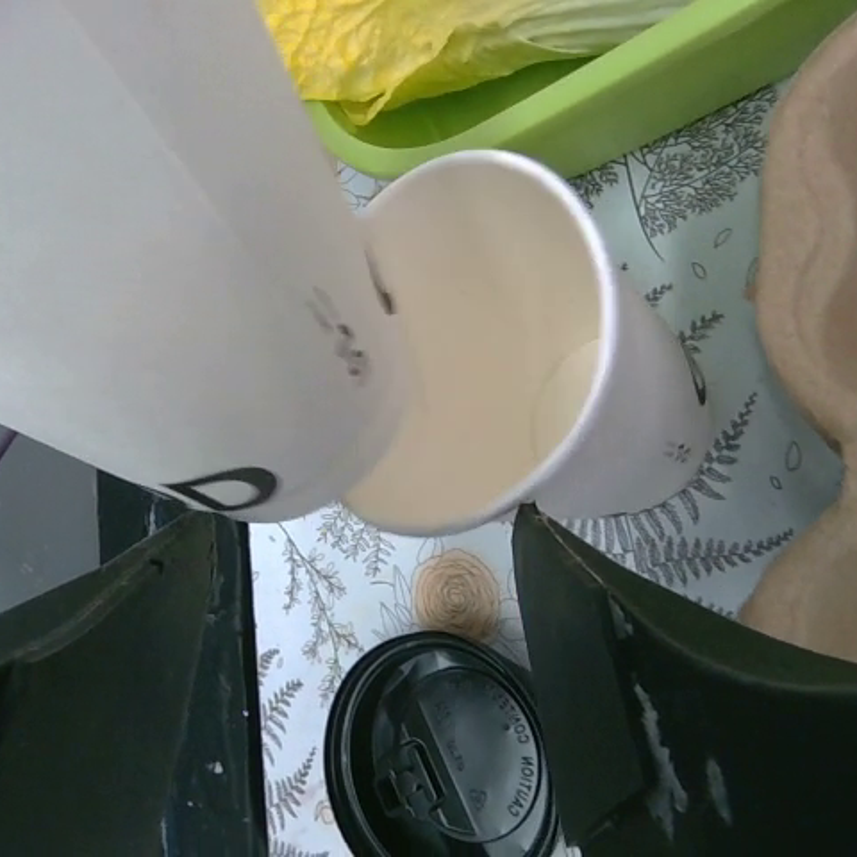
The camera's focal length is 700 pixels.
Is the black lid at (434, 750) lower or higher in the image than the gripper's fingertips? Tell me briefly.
The black lid at (434, 750) is lower in the image.

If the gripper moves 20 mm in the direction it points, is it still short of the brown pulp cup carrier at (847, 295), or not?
yes

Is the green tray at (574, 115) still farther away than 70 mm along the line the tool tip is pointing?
yes

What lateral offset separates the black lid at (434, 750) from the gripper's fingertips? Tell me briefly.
For the black lid at (434, 750): 25 mm right.

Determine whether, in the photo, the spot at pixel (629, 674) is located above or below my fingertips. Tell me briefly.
The spot at pixel (629, 674) appears below the fingertips in the photo.

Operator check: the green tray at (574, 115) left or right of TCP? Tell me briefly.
Right for the green tray at (574, 115).

